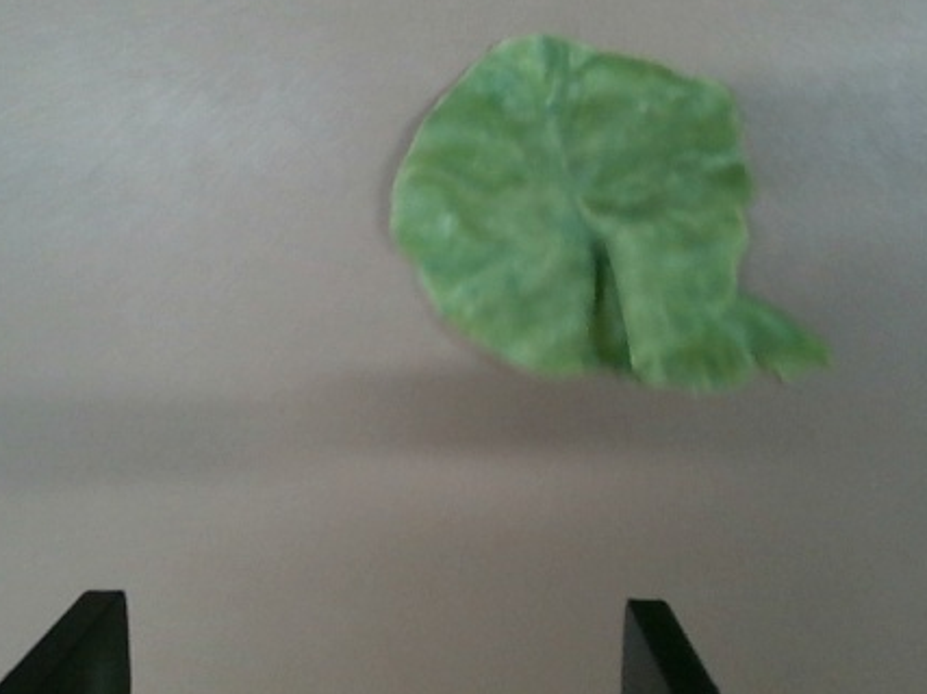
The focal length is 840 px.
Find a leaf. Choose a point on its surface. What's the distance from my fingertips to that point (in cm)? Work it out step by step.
Where the fingertips would meet: pixel (377, 639), depth ≈ 16.4 cm
Leaf: pixel (576, 183), depth ≈ 27.4 cm
Forward = object depth − fingertip depth = 27.4 − 16.4 = 11.0 cm
Right of the fingertips ≈ 5.8 cm
Down from the fingertips ≈ -10.7 cm
Distance = √(forward² + right² + down²) = √(11.0² + 5.8² + (-10.7)²) = 16.4 cm
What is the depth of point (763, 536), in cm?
30.3
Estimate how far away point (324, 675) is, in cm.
31.6
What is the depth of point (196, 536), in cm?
30.5
